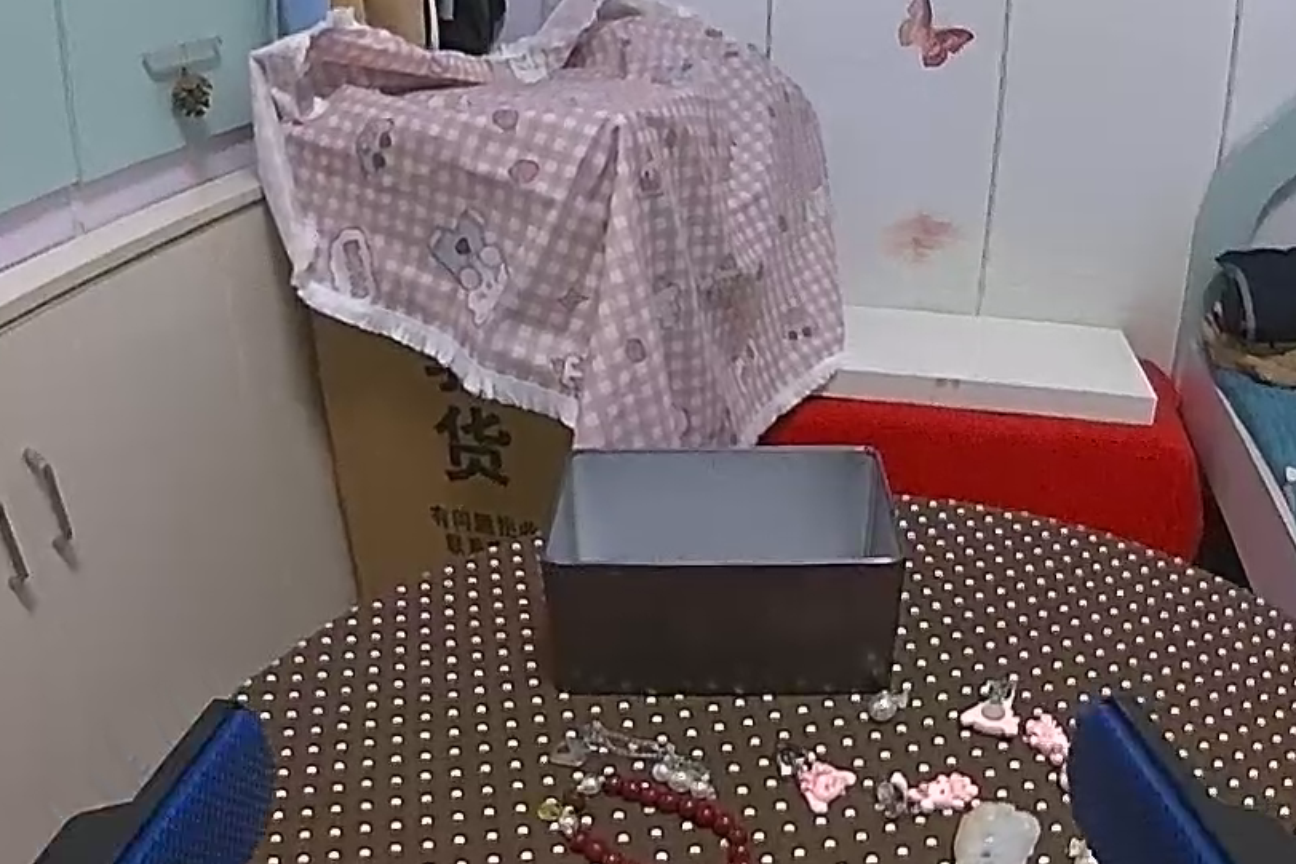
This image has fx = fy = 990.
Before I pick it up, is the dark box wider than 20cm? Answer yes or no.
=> No.
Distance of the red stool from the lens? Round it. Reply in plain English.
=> The estimated depth of the red stool from the camera is 141cm.
